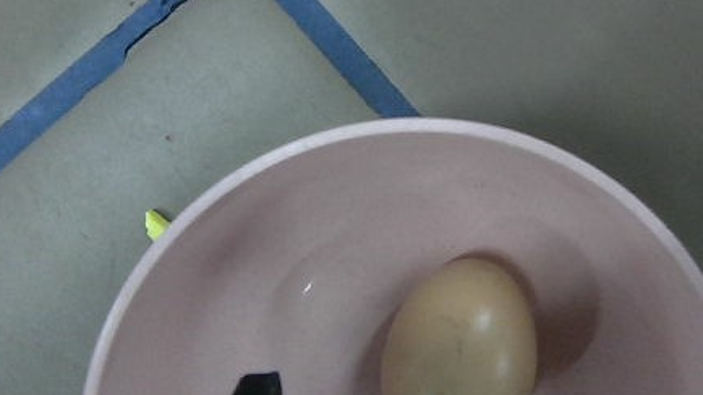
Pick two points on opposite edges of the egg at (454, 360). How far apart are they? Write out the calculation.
Actual span ≈ 4.1 cm
Opposite edges: (388, 338), (532, 386)
Apparent span = sqrt((532 - 388)^2 + (386 - 338)^2) = 152 px
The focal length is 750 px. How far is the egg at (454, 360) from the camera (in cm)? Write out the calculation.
Depth = focal length * actual span / apparent span = 750 * 4.1 / 152 = 20.2 cm
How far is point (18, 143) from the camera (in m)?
0.231
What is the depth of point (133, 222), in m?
0.233
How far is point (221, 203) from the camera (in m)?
0.168
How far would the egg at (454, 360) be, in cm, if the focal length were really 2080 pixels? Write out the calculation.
Depth = focal length * actual span / apparent span = 2080 * 4.1 / 152 = 56.1 cm
